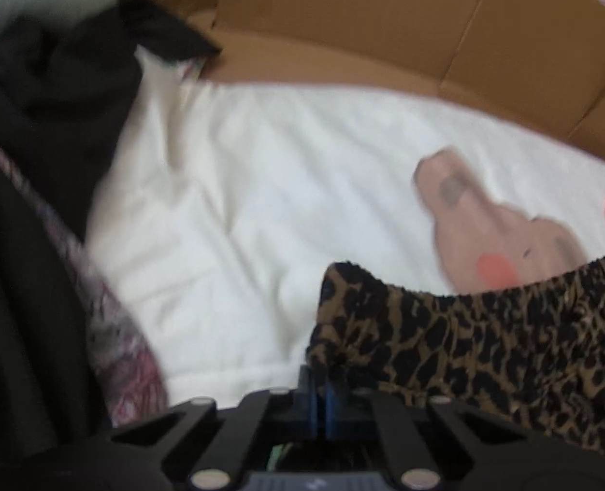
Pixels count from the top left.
**Measured from the camera, is the point at (279, 245) farther than the point at (245, 424)?**
yes

**Which of these is closer to the viewer: the point at (544, 18) or the point at (591, 425)?**
the point at (591, 425)

**Given the point at (474, 427) and the point at (158, 318), return the one closer to the camera.**
the point at (474, 427)

**For this image, determine the depth of the point at (22, 276). Measure in centimetres.**
13.6 cm

**Find the distance between the point at (591, 425) and the point at (474, 427). Measure in centimetres.**
16.6 cm

**How far is the point at (279, 245) away from the point at (544, 18) (centimetres)?**
37.9 cm

